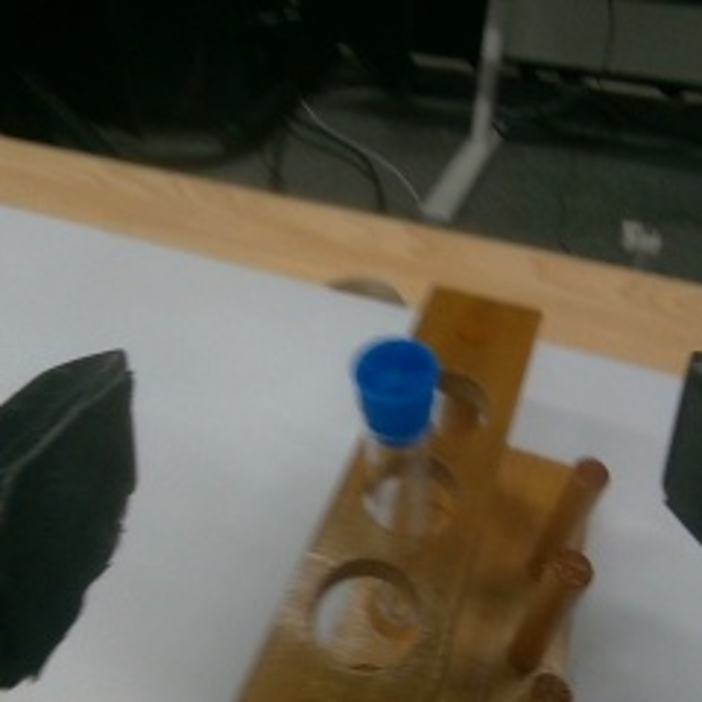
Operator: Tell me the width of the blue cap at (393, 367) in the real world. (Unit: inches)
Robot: Probably around 0.5 in.
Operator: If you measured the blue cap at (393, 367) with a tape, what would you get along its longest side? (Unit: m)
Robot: It measures roughly 0.020 m.
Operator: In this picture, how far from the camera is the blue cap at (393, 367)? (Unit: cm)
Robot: Roughly 12.3 cm.
